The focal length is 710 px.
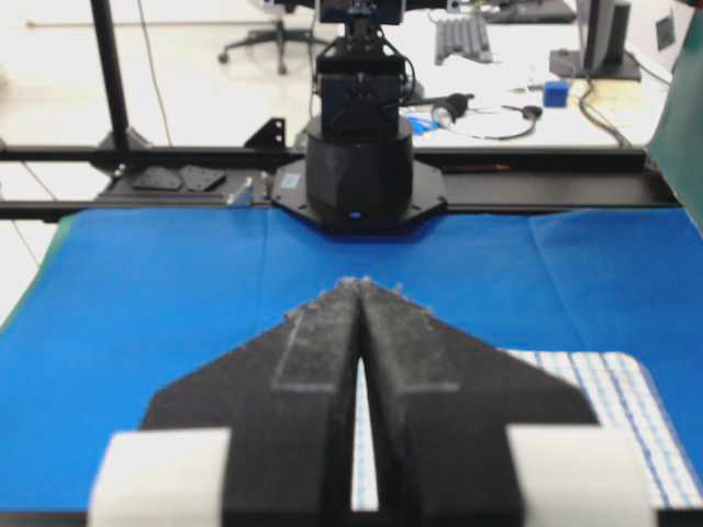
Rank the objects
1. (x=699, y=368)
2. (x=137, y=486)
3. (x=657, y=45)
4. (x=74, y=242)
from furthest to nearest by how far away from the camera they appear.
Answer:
(x=657, y=45) > (x=74, y=242) > (x=699, y=368) > (x=137, y=486)

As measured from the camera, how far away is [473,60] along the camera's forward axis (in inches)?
56.76

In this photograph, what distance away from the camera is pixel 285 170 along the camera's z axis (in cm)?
90.9

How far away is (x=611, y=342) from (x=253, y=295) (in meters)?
0.33

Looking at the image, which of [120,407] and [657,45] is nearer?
[120,407]

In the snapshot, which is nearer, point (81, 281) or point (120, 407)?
point (120, 407)

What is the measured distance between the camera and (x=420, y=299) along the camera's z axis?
2.243 ft

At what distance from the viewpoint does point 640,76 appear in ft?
4.43

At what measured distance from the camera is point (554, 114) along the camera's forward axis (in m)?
1.17

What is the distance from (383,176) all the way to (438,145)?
0.28 m

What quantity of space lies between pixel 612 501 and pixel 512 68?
1.42 metres

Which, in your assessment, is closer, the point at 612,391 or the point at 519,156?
the point at 612,391

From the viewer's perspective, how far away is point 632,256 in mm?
755

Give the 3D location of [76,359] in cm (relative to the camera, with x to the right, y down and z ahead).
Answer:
(-22.7, 7.2, 59.9)

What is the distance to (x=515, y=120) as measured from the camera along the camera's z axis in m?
1.15

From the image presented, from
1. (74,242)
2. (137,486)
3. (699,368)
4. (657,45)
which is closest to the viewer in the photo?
(137,486)

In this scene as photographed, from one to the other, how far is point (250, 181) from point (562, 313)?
41.2 cm

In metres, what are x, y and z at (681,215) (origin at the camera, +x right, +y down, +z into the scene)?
(0.393, -0.068, 0.839)

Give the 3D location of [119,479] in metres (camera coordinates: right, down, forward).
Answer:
(-0.024, 0.022, 0.076)

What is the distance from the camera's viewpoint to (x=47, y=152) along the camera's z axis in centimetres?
95.4

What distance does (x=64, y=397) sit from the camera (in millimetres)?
85

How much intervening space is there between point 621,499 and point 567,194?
2.804 feet
